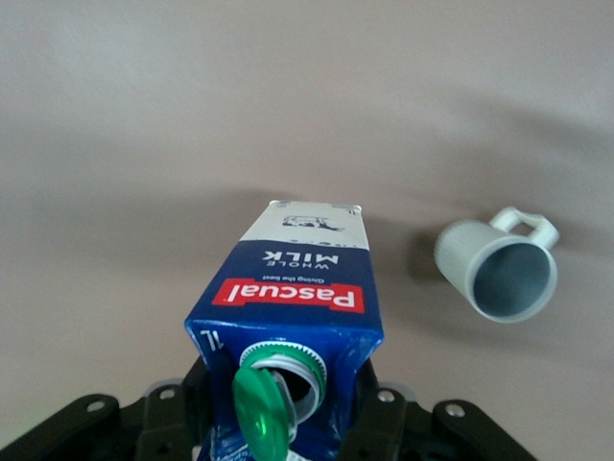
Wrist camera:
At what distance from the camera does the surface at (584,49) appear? around 385 mm
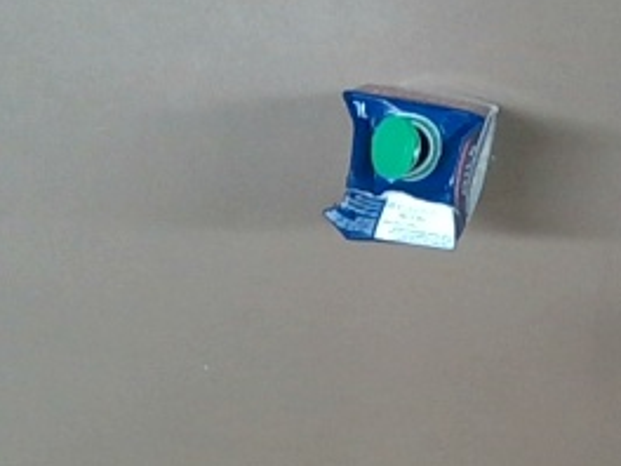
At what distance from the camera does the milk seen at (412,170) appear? around 440 mm
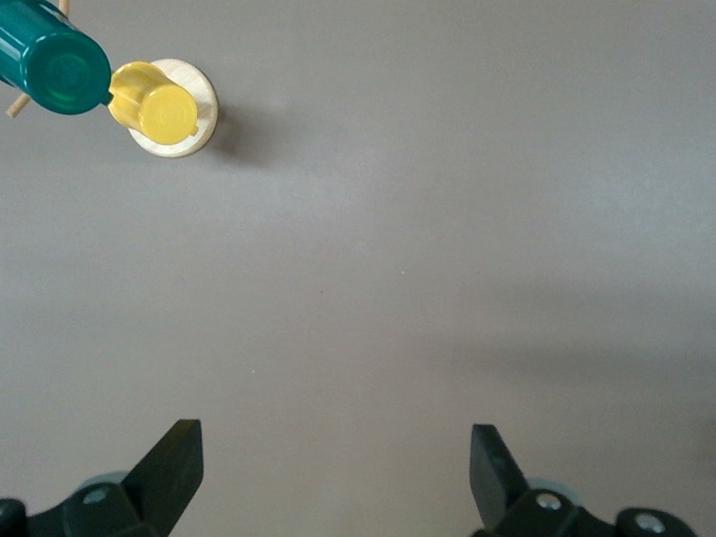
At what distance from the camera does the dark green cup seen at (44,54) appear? around 399 mm
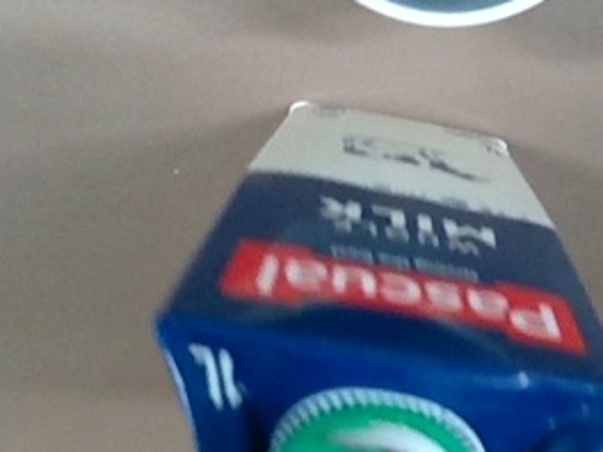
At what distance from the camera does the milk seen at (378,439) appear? around 113 mm
